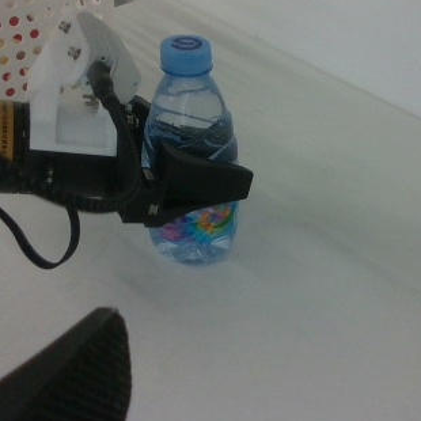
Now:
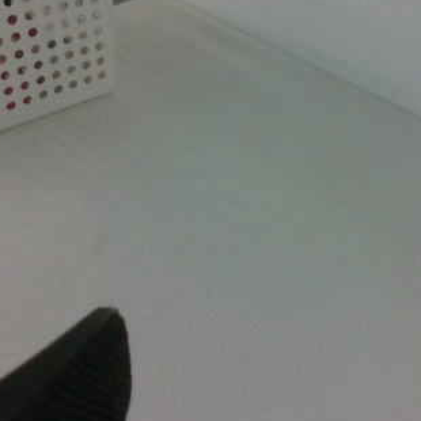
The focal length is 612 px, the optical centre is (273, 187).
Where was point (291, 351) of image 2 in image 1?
[292, 350]
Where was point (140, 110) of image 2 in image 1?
hidden
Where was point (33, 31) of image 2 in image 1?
[34, 33]
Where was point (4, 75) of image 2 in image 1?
[6, 76]
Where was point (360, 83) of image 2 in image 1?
[361, 84]
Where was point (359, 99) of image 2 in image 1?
[360, 100]
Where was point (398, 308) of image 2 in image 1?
[399, 308]
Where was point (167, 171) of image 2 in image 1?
hidden
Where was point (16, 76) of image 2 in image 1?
[18, 77]
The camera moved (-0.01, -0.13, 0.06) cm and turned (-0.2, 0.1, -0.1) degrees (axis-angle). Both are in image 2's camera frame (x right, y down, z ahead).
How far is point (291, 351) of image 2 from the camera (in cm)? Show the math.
In image 1: (292, 350)
Lens distortion: small
With the camera's turn undone = (292, 350) rotated by (0.2, -0.1, 0.1) degrees = (291, 348)
Disparity in y = 348 - 351 = -3 px, too small to triangulate
Depth ~ 41.1 cm
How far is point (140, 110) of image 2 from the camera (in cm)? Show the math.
In image 1: hidden, so can't triangulate
Depth ~ 62.8 cm
